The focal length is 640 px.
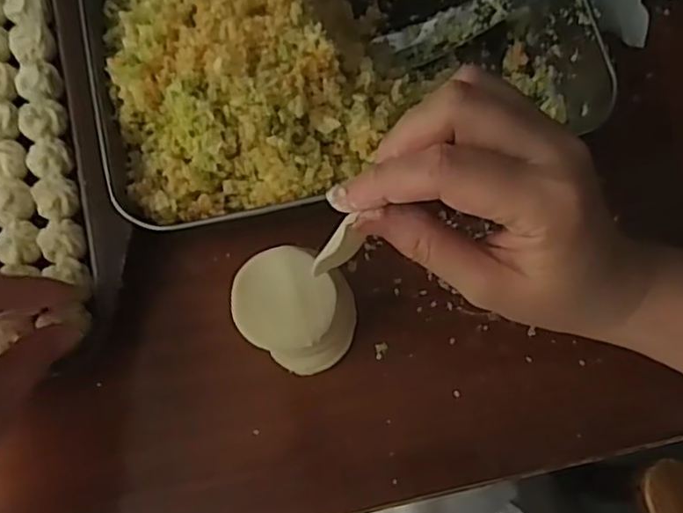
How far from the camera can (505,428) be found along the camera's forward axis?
1.015 feet

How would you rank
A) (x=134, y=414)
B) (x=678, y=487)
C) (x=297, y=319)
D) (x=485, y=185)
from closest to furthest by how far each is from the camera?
(x=485, y=185) → (x=297, y=319) → (x=134, y=414) → (x=678, y=487)

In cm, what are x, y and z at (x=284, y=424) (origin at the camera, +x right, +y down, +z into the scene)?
(-2.7, 8.5, 31.8)

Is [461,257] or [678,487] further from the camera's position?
[678,487]

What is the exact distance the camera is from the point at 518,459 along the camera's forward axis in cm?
30.5

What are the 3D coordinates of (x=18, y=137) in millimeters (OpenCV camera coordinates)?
(-174, -62, 377)

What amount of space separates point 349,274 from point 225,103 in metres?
0.103

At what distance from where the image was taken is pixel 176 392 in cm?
33.4

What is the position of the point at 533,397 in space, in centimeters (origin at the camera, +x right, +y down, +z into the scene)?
(9.8, 7.2, 31.3)

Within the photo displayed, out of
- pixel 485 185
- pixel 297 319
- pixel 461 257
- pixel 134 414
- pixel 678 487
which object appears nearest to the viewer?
pixel 485 185

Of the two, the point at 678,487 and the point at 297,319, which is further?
the point at 678,487

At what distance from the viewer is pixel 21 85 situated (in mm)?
382

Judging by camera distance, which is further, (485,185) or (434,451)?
(434,451)

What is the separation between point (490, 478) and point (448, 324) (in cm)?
8.0

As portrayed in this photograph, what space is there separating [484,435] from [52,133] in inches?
11.15

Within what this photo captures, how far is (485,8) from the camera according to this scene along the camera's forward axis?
1.194 ft

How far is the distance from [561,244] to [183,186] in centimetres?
18.4

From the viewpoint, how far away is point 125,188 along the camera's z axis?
0.329 meters

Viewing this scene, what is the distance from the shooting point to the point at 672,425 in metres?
0.302

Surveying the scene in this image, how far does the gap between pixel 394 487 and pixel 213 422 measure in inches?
3.82

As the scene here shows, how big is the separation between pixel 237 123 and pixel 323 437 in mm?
157

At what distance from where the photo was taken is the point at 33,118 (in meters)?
0.374

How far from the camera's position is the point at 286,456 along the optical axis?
31.3 cm
